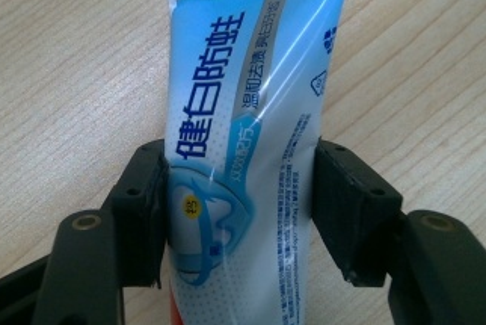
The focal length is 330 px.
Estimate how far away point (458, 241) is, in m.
0.06
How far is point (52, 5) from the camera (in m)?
0.11
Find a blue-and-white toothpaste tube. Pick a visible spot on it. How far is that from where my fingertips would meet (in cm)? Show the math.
Where the fingertips would meet: at (233, 168), depth: about 11.4 cm
Blue-and-white toothpaste tube: at (255, 21), depth: about 7.8 cm
Forward = object depth - fingertip depth = 7.8 - 11.4 = -3.6 cm
Right of the fingertips: about 0.2 cm
Down from the fingertips: about -3.7 cm
Straight-line distance = sqrt(forward^2 + right^2 + down^2) = sqrt((-3.6)^2 + 0.2^2 + (-3.7)^2) = 5.2 cm
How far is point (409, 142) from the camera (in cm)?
11.6
